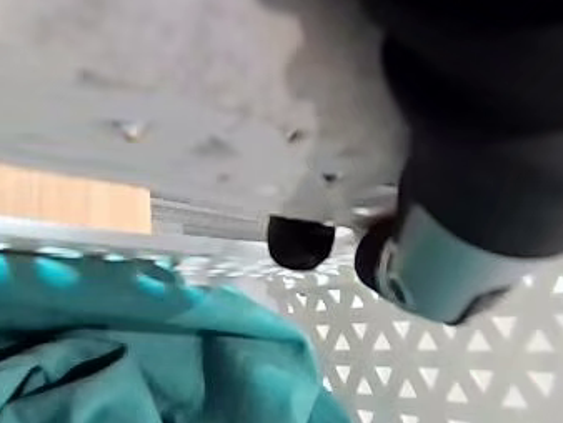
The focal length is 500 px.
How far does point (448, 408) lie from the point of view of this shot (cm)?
16.7 cm
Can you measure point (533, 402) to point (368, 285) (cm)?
8.4 cm
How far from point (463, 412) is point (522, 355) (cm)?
2.8 cm
